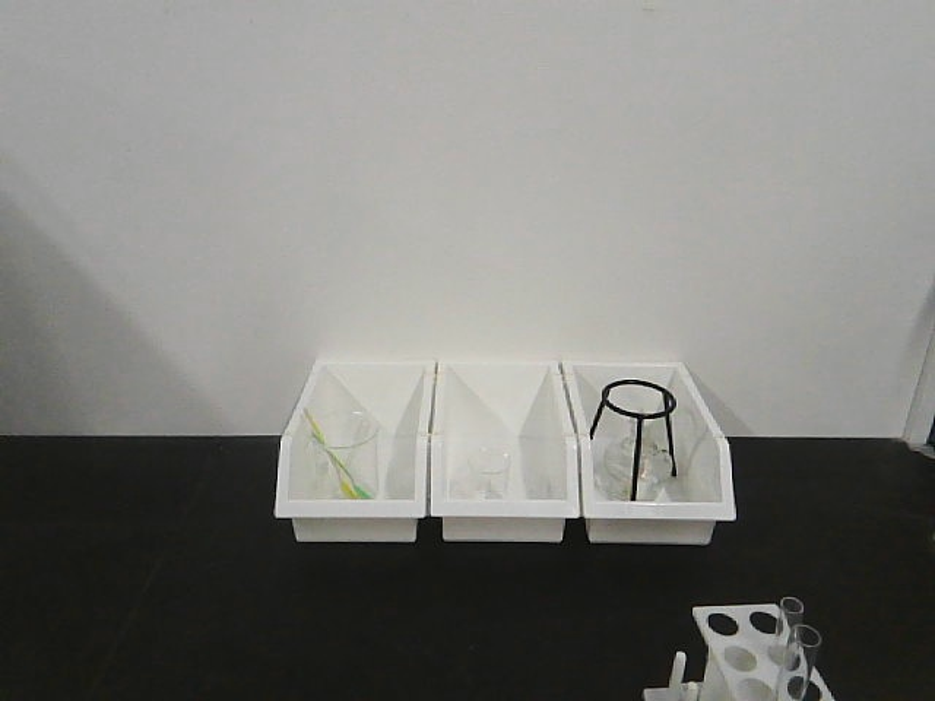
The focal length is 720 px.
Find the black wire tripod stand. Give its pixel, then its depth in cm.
(637, 399), 92.0 cm
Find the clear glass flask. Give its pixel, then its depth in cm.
(617, 441), 94.7 cm
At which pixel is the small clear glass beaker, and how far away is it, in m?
(487, 466), 0.885 m
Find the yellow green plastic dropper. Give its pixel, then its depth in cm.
(349, 484), 84.0 cm
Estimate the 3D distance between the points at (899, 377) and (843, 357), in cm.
7.8
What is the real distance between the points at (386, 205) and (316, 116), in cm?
12.4
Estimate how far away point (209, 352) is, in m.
0.921
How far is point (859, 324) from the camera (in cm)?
89.9
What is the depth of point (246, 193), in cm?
83.8
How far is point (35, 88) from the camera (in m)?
0.784
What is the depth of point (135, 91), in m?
0.791
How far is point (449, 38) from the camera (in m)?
0.767
